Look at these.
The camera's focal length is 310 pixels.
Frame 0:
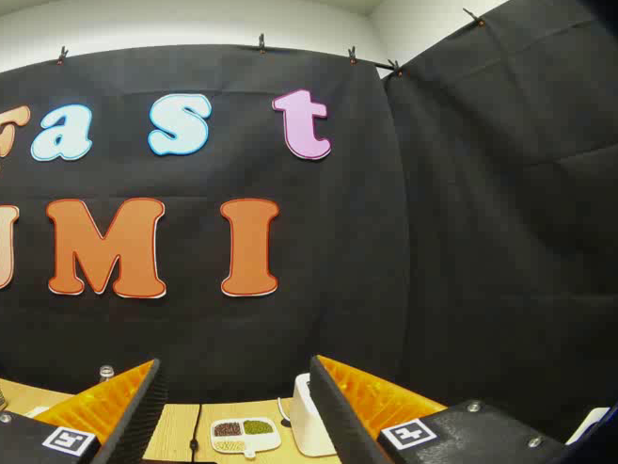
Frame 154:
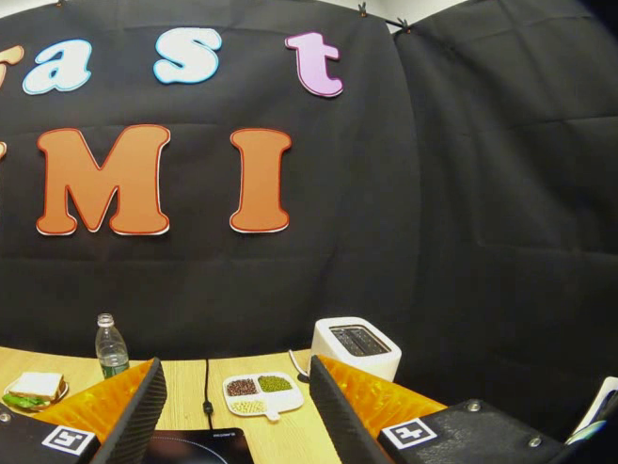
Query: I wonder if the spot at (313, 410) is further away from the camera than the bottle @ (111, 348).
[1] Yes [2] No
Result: 1
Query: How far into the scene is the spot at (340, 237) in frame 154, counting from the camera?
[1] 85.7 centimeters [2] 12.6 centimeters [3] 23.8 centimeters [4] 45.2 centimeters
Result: 1
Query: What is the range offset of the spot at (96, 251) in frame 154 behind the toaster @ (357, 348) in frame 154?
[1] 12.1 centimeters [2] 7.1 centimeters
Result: 1
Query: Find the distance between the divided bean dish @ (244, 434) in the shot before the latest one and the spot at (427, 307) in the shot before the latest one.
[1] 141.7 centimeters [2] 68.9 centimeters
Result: 2
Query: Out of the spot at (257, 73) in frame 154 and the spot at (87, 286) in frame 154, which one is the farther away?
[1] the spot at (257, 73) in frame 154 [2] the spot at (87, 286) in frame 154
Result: 1
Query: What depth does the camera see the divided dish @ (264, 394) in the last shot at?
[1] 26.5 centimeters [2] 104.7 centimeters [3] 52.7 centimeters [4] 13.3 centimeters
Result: 3
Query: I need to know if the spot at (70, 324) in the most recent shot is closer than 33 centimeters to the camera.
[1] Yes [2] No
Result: 2
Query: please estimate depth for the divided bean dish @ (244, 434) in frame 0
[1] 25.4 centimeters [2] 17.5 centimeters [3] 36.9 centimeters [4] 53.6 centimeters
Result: 4
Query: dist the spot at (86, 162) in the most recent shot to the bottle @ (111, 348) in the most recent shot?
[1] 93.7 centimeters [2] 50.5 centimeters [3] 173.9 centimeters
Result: 2
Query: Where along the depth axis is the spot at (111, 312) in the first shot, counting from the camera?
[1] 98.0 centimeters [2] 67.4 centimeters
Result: 2
